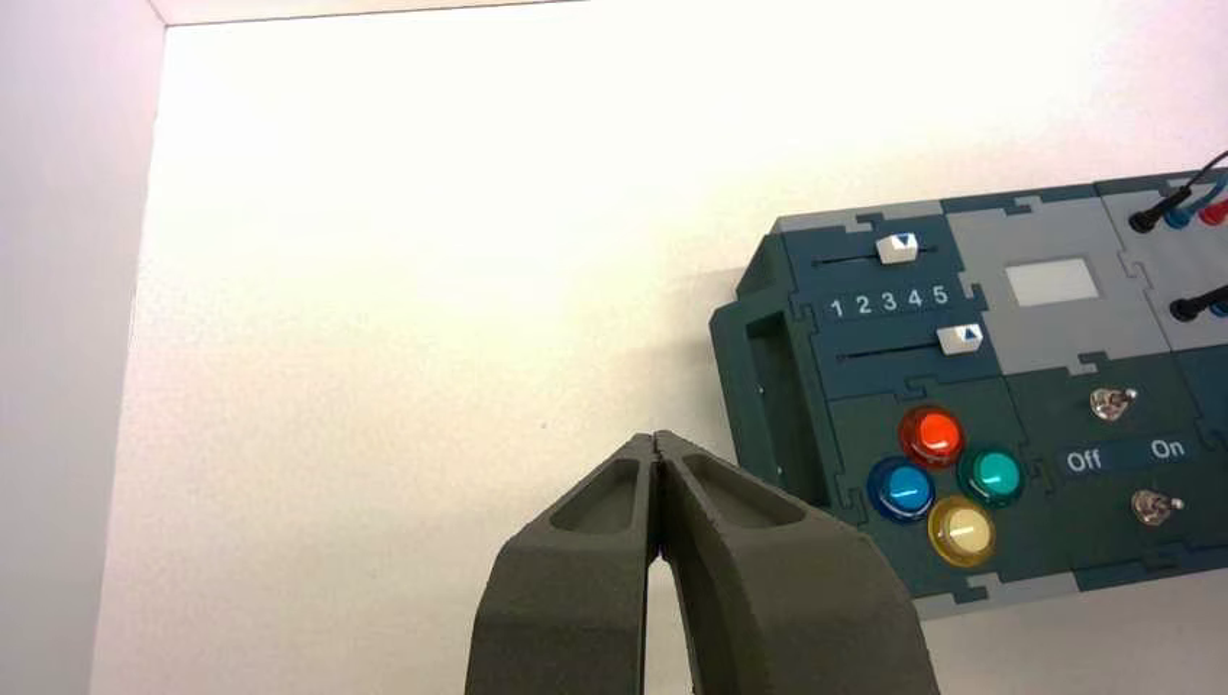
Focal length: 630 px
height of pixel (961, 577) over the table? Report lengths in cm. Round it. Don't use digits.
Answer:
Nine centimetres.
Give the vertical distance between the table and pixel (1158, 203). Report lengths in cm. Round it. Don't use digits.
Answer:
Ten centimetres.
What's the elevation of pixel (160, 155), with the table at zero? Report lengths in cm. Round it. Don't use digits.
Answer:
Zero centimetres.
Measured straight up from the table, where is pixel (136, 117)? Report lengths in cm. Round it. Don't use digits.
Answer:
Two centimetres.
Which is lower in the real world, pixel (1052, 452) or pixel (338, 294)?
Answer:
Pixel (338, 294).
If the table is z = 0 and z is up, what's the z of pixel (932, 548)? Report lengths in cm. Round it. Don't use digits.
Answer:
Nine centimetres.
